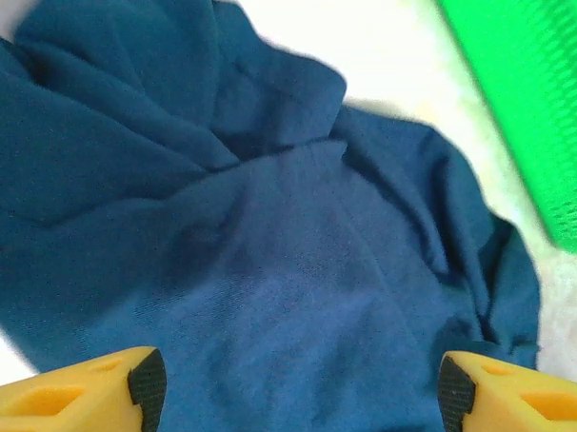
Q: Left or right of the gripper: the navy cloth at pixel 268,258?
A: left
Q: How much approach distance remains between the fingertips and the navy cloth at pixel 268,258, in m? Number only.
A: 0.073
